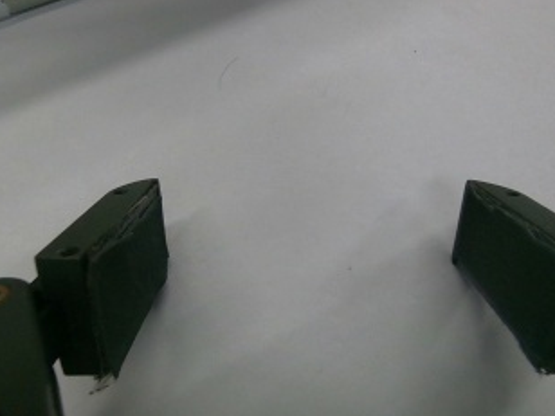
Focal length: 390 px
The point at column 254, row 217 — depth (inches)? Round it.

4

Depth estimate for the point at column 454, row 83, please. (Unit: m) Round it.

0.13

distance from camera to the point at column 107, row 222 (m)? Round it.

0.07

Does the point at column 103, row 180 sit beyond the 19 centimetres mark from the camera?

no

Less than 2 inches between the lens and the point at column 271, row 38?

no

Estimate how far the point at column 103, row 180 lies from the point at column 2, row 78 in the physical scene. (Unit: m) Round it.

0.06

